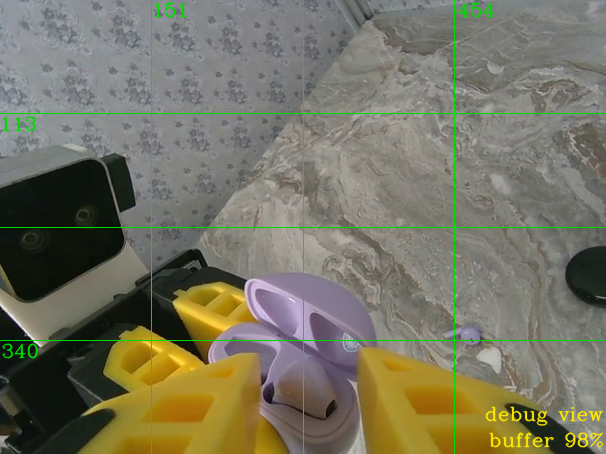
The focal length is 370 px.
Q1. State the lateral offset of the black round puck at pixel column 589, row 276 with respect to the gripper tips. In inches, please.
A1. 8.7 inches to the right

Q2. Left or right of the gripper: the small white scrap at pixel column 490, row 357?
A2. right

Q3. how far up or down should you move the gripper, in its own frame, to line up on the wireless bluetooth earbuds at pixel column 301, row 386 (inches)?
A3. 0.3 inches down

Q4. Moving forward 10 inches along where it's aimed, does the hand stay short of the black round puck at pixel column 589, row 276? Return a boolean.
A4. false

